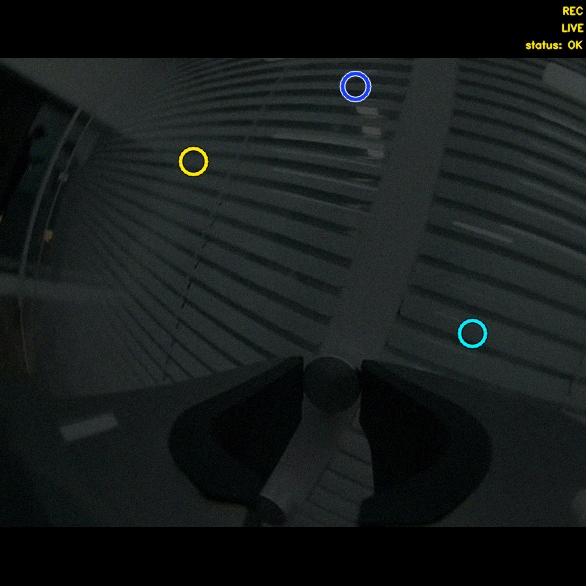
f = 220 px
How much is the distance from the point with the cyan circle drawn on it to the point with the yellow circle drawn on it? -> 332 mm.
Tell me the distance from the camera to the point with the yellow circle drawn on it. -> 242 mm.
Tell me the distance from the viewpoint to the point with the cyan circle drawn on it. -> 114 mm.
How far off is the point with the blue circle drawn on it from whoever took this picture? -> 151 mm.
